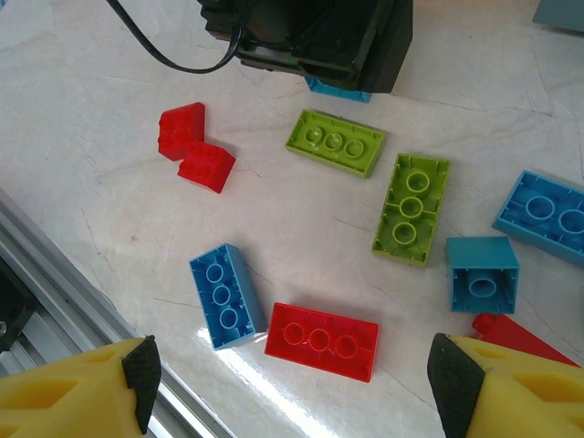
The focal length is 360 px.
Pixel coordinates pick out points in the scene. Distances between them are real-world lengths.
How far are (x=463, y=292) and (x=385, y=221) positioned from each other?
0.190ft

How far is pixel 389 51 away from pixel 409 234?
102 mm

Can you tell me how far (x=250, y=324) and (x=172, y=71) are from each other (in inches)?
9.69

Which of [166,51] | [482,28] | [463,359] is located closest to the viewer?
[463,359]

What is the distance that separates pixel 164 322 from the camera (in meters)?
0.270

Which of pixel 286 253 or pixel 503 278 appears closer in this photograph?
pixel 503 278

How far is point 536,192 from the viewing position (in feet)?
0.633

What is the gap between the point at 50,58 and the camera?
0.406 m

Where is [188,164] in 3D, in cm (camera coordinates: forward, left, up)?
(27.4, 7.6, 4.3)

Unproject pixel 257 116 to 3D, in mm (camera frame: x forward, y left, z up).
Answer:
(290, 24, 84)

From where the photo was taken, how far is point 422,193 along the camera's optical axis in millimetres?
211

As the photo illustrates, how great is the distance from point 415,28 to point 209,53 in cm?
17.8

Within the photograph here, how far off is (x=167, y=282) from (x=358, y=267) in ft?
0.484

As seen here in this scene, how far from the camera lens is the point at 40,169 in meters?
0.363

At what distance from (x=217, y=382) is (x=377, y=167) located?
0.604 feet

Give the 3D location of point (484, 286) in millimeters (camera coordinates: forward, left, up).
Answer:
(193, -106, -36)

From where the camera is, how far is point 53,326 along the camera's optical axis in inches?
12.08

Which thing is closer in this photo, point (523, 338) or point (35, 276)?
point (523, 338)

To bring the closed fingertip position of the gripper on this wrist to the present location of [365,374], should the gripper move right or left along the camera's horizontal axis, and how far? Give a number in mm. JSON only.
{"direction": "right", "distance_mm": 41}

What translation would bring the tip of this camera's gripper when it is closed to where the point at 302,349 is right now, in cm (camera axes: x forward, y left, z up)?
(11.8, -0.7, -4.1)

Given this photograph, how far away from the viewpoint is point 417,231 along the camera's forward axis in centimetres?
21.0

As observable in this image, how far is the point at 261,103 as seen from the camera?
0.292m

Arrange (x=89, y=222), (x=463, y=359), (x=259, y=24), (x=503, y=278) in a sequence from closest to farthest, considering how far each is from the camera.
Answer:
(x=463, y=359) < (x=259, y=24) < (x=503, y=278) < (x=89, y=222)

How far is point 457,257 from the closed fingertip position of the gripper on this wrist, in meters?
0.134

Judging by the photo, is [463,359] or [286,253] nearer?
[463,359]

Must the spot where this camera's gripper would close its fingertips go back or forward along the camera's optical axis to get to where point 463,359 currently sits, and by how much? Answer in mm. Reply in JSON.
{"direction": "back", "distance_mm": 17}

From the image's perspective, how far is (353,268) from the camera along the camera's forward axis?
23.4 cm
